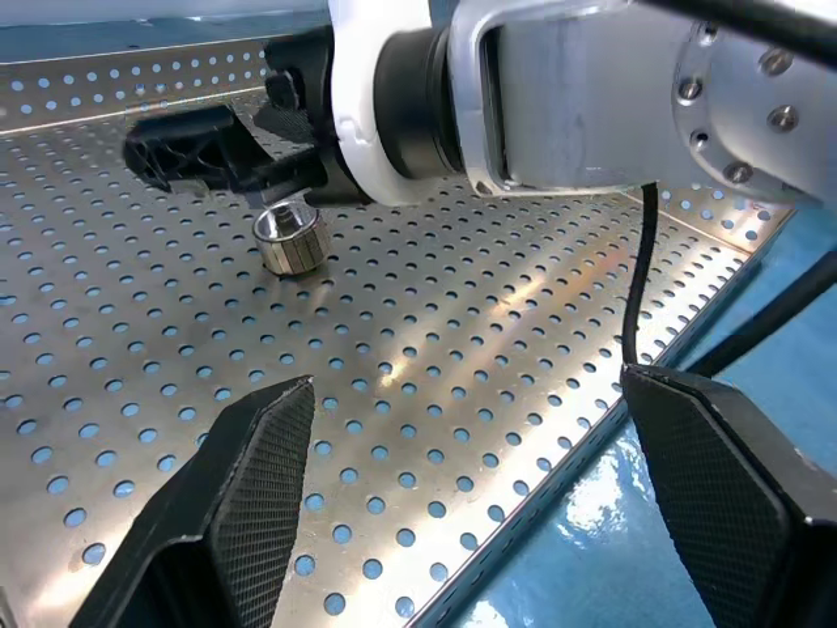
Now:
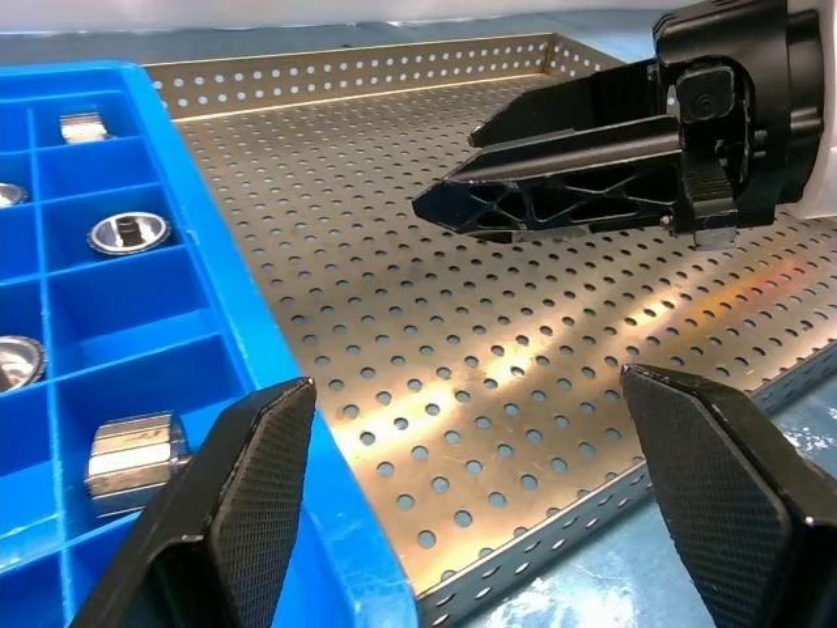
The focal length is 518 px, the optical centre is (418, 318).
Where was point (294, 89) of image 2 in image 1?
[76, 101]
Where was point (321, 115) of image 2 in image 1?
[113, 131]
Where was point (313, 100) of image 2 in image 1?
[104, 112]
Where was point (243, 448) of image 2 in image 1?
on the gripper
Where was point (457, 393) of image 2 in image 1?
hidden
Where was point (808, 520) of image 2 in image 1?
on the gripper
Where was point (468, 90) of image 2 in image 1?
hidden
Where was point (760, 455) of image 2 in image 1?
on the gripper
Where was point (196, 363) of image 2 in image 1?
out of view
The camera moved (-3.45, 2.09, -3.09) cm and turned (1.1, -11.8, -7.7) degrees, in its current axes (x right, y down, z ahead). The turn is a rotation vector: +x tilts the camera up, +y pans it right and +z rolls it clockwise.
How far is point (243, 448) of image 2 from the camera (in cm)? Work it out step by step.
Same point in image 1: it moves with the camera, so can't triangulate
Depth: about 7.2 cm
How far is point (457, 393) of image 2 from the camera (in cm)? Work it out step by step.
Same point in image 1: hidden, so can't triangulate
Depth: about 22.4 cm
